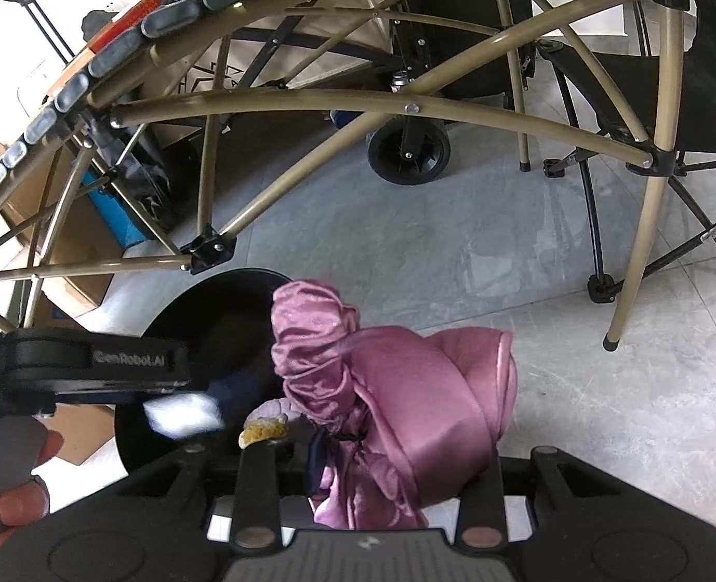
**the depth at the folding chair near <681, 176>? (Unit: cm) Just the number.**
59.2

**Please tell me the depth of the spot at pixel <524, 151> as seen from the camera. (Unit: cm) Just the number.**
68.2

**What depth would a depth sensor at the camera report for the spot at pixel <573, 235>? (Unit: cm) Just the number.**
58.9

**Going by depth from the camera, is the spot at pixel <579, 89> the nearer one relative to the spot at pixel <494, 114>? Yes or no?**
No.

**The spot at pixel <102, 124> is how far from the camera? (Unit: cm) Just the number.**
20.6

**How distant is the spot at pixel <95, 270> from the folding chair near <681, 176>? (Unit: cm) Just the number.**
102.3

**How far is the spot at pixel <144, 90> from the spot at pixel <573, 235>? (Unit: cm) Just the number.**
86.9

